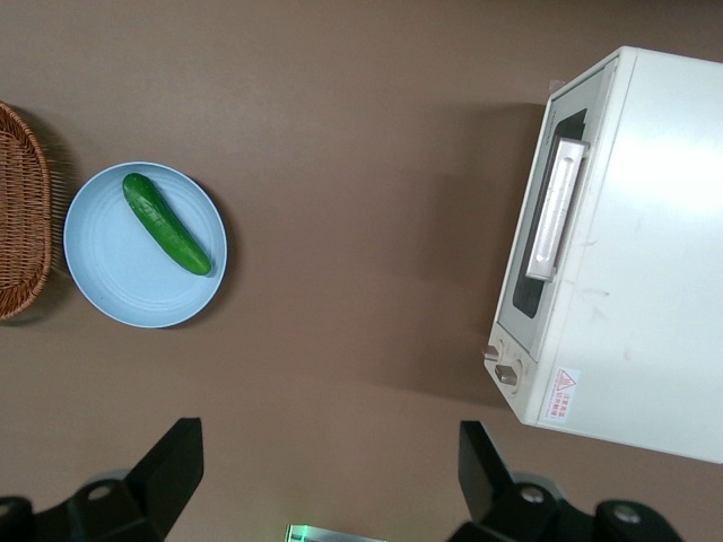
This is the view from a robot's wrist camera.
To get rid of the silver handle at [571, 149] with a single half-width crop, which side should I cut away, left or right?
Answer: right
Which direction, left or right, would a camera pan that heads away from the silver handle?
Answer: left
